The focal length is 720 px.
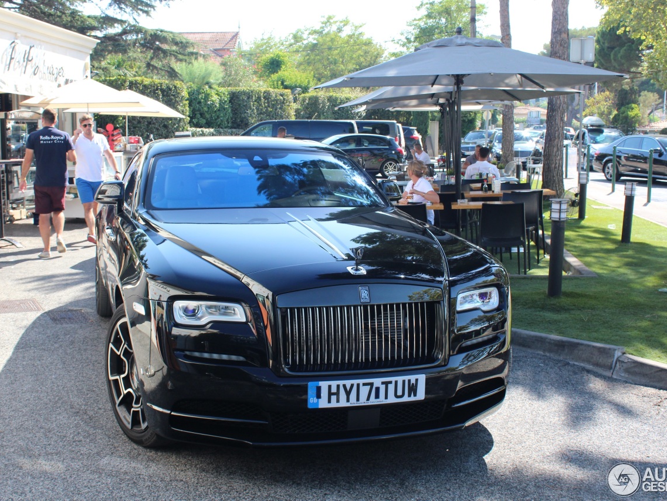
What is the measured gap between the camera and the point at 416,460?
379 cm

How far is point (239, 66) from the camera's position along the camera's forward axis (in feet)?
170

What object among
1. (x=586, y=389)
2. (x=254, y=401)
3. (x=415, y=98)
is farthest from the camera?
(x=415, y=98)

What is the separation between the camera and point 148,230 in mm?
4294

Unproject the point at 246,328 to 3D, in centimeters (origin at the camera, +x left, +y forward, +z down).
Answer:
(40, 327, 35)

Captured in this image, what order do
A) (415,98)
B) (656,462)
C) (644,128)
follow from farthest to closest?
1. (644,128)
2. (415,98)
3. (656,462)

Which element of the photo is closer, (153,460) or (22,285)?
(153,460)

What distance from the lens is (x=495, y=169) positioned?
37.6 ft

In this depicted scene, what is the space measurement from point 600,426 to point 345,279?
1993mm

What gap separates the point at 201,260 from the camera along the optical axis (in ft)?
11.8

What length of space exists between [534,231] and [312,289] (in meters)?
7.32

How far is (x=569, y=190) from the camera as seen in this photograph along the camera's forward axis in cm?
1515

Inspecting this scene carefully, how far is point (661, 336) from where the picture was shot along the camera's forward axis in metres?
5.79

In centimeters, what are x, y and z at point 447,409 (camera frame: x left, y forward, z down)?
(-56, 354, 77)

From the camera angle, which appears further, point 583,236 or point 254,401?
point 583,236

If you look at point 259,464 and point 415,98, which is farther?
point 415,98

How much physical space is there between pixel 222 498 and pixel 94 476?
678 mm

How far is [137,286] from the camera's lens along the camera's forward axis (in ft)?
12.0

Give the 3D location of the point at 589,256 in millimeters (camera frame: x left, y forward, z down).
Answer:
(-3340, 9512, 84)

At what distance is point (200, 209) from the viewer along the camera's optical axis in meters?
4.72

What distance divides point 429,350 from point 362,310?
0.40m

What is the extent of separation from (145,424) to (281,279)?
1.11 m

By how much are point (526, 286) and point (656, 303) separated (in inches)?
53.6
